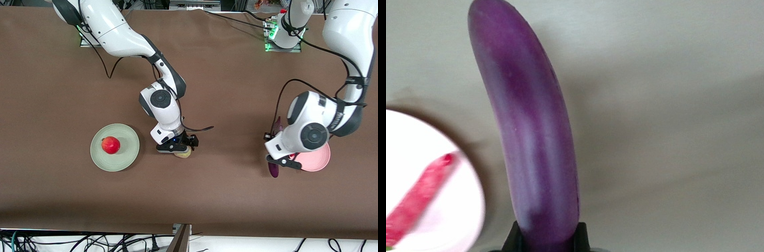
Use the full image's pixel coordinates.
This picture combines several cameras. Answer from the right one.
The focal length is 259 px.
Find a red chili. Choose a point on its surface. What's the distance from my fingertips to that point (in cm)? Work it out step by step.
Where the fingertips would meet: pixel (549, 236), depth ≈ 16.4 cm
Red chili: pixel (417, 199), depth ≈ 27.8 cm
Forward = object depth - fingertip depth = 27.8 - 16.4 = 11.4 cm
Right of the fingertips ≈ -15.0 cm
Down from the fingertips ≈ 0.4 cm
Straight-line distance = √(forward² + right² + down²) = √(11.4² + (-15.0)² + 0.4²) = 18.8 cm
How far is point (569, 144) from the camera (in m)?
0.139
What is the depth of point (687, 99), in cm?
26.2
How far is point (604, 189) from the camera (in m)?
0.296
